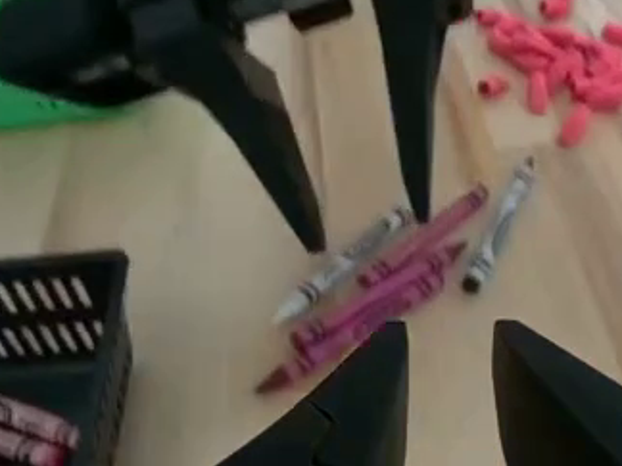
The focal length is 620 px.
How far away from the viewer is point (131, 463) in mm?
238

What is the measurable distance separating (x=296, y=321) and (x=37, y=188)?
16.5cm

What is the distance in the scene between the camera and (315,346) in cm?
25.5

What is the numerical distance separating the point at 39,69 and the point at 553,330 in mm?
210

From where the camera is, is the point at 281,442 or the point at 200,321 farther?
the point at 200,321

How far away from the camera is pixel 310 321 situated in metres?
0.27

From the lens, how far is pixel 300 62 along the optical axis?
0.40 metres

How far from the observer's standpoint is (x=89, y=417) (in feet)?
0.64

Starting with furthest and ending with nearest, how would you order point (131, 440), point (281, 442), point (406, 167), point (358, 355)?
point (131, 440) → point (406, 167) → point (358, 355) → point (281, 442)

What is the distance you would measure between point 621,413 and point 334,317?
0.648 ft

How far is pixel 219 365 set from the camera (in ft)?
0.85

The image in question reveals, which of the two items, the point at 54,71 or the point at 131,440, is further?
the point at 131,440

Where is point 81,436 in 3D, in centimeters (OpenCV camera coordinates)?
(-6.6, 5.9, 19.1)

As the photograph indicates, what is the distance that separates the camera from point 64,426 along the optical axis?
0.790 ft

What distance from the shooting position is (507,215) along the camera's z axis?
0.29 m

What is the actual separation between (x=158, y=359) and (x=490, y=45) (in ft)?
0.89

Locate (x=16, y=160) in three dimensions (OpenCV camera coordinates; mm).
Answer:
(-157, -39, 360)

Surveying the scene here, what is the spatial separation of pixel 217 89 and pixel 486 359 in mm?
147

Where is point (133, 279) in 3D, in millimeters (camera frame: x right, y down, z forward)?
(-79, 21, 296)

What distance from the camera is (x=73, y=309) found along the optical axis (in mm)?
250

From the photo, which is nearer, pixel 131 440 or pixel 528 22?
pixel 131 440

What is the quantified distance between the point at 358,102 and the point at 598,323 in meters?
0.19

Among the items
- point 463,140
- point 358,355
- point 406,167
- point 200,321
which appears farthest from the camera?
point 463,140
